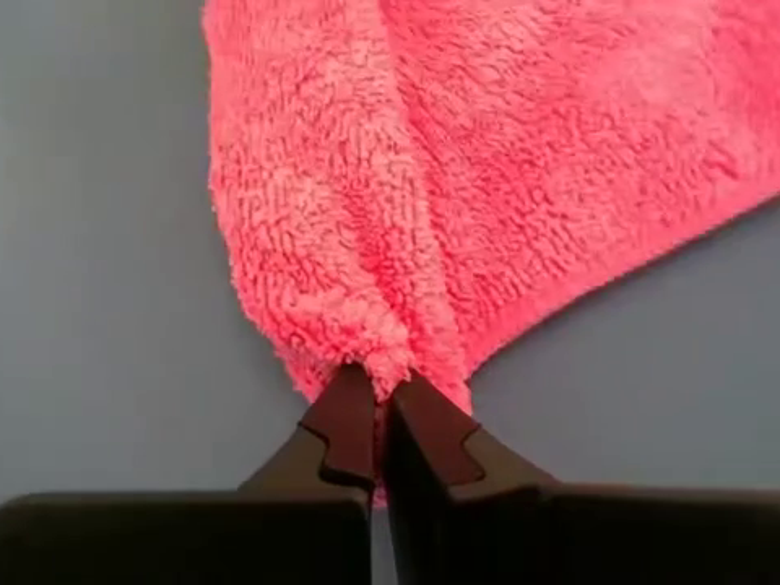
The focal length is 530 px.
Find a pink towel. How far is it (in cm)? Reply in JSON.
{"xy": [475, 148], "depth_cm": 13.7}
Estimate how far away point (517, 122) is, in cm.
13.8
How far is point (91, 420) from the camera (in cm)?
13.6
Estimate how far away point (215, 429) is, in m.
0.125
